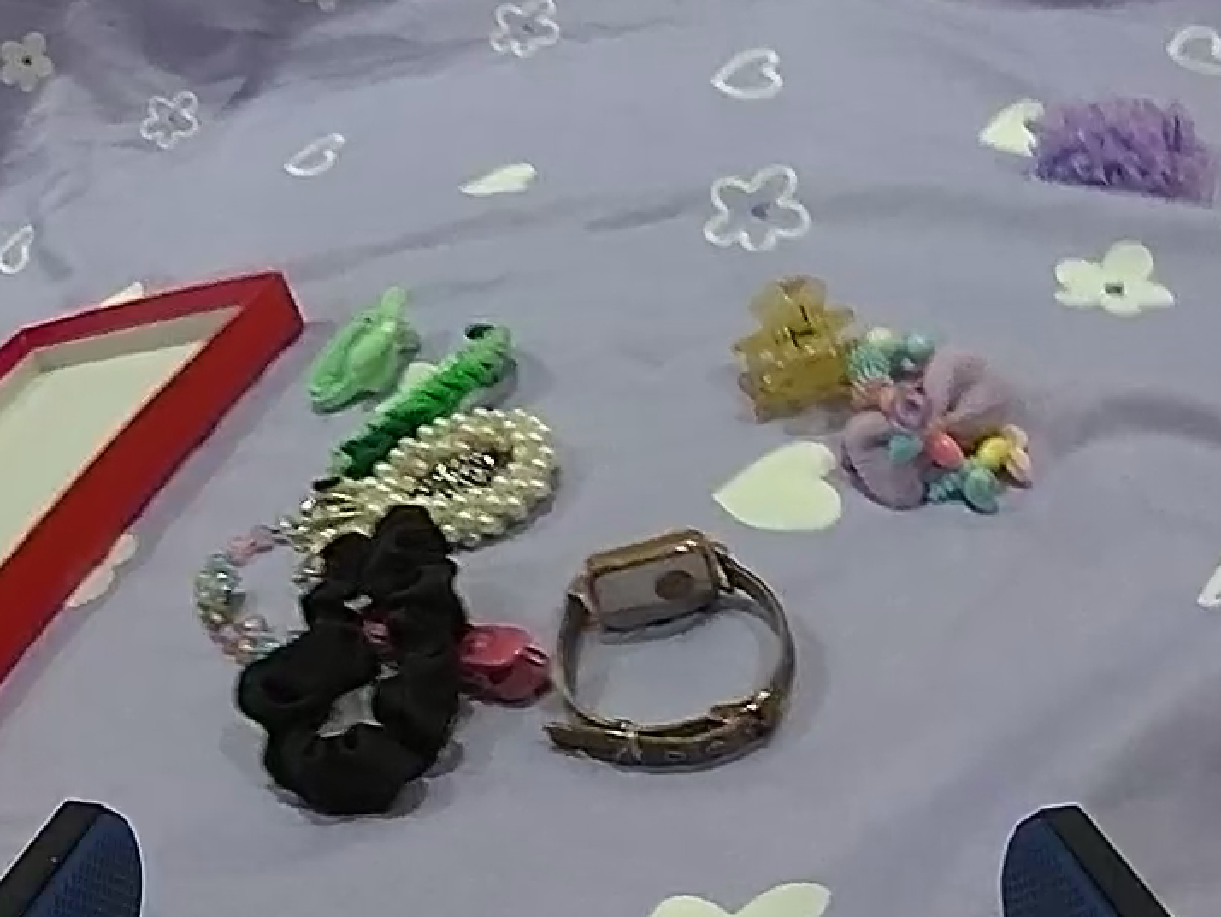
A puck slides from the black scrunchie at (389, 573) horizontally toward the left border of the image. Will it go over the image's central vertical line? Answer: no
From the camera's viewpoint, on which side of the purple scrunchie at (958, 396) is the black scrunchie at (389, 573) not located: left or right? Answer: right
